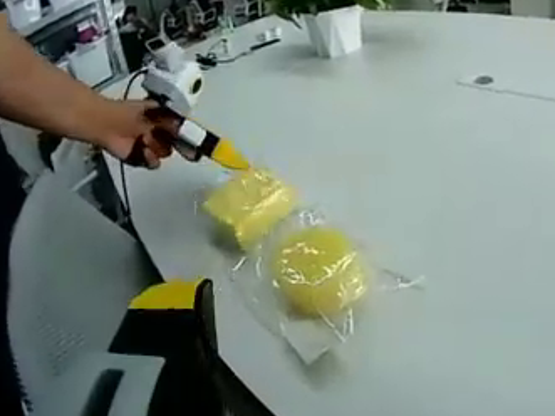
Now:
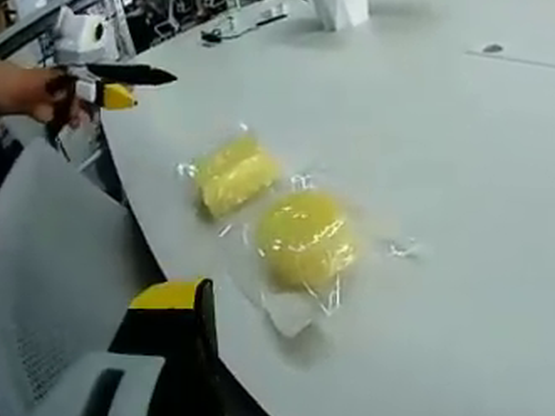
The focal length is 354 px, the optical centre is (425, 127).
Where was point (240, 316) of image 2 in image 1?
[260, 344]
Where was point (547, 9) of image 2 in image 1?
[536, 35]
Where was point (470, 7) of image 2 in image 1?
[461, 35]
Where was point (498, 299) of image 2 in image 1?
[495, 323]
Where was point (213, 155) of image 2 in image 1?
[222, 189]
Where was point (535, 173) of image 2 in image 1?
[526, 207]
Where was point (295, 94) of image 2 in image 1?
[295, 126]
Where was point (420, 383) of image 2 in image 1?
[429, 398]
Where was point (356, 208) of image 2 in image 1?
[362, 242]
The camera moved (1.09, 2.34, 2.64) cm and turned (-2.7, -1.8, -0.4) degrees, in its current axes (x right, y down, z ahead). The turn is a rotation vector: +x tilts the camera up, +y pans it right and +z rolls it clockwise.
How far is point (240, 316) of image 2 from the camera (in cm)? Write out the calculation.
In image 1: (260, 344)
Lens distortion: too large to triangulate
Depth: about 21.5 cm
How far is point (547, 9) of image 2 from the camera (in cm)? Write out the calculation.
In image 1: (536, 35)
Lens distortion: too large to triangulate
Depth: about 85.7 cm
